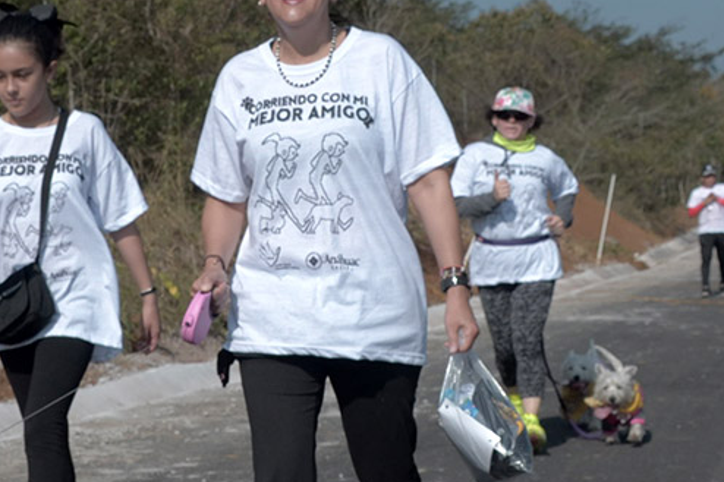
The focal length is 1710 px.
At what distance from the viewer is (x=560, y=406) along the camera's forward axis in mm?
11067

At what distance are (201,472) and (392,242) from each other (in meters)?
4.65

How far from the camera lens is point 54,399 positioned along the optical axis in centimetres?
599

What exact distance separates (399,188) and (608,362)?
545 cm

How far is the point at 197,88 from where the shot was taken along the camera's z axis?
20.8m

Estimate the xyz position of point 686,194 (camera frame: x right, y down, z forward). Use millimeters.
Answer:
(11759, -1681, 63085)

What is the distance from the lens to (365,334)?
4731 mm

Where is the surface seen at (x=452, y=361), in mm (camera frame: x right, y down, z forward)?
(269, 360, 5137)

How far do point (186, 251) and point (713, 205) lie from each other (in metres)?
8.47

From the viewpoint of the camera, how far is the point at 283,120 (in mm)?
4791

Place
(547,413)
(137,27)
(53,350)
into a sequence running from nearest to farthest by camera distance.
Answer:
(53,350), (547,413), (137,27)

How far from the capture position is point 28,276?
5.95m

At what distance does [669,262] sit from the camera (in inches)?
1557

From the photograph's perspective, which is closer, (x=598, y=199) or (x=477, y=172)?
(x=477, y=172)

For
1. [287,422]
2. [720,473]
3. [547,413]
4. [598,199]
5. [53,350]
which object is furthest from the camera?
[598,199]

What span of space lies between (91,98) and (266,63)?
589 inches

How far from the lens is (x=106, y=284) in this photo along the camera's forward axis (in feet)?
20.3

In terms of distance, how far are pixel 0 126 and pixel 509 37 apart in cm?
4925

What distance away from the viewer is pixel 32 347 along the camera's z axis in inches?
239

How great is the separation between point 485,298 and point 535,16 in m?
48.1

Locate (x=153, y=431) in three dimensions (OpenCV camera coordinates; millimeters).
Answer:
(-1345, 1227, 10948)

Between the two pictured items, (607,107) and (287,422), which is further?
(607,107)

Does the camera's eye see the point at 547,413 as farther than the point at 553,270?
Yes
